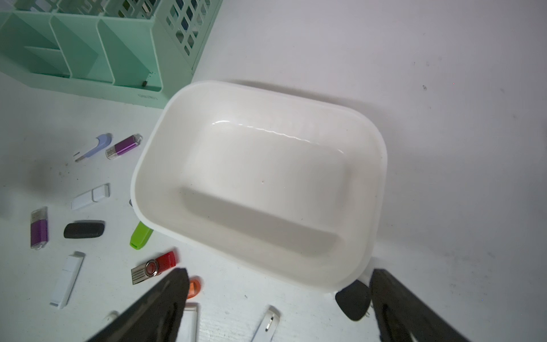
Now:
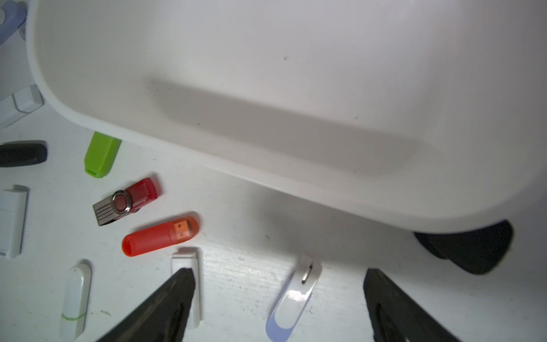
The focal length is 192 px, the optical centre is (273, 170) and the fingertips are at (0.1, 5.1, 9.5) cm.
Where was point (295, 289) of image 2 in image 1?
[261, 335]
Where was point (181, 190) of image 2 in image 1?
[191, 260]
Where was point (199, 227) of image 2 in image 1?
[201, 288]
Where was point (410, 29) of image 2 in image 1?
[328, 169]
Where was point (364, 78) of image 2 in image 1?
[305, 195]
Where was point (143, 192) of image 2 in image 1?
[167, 261]
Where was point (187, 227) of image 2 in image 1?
[193, 287]
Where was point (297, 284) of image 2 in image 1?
[262, 331]
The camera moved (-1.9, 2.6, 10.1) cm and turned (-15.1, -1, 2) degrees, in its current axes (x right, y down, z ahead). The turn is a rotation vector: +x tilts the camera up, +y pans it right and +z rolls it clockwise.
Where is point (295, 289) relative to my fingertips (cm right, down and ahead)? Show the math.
Same point in image 1: (261, 335)
Lens distortion: small, but non-square pixels can throw off triangulation
Depth ≈ 14.0 cm
Right of the camera ≈ 1.7 cm
Down from the camera ≈ 8.1 cm
Offset = (right, down, depth) - fingertips = (1.7, 8.1, 14.0) - (0.1, 5.1, 9.5) = (1.6, 3.0, 4.5) cm
Would the fingertips close on that exact spot? no
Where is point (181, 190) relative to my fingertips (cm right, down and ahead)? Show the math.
Same point in image 1: (191, 260)
Lens distortion: small
Without the rotation = (191, 260) rotated by (15.1, 1, -2) degrees = (204, 206)
Disparity in x = 204 - 181 = 23 px
Pixels from centre = 204 - 273 = -69 px
Depth = (focal length * move right - pixels from centre * move ahead) / disparity = (192 * (-1.9) - (-69) * 10.1) / 23 = (-364.8 - (-696.9)) / 23 = 332.1 / 23 = 14.4 cm
Right of the camera = (x - centre x) * depth / focal length = (181 - 273) * 14.4 / 192 = -6.9 cm
Down from the camera = (y - centre y) * depth / focal length = (190 - 170) * 14.4 / 192 = 1.5 cm
Offset = (right, down, depth) - fingertips = (-6.9, 1.5, 14.4) - (0.1, 5.1, 9.5) = (-7.0, -3.6, 4.9) cm
Would the fingertips close on that exact spot? no
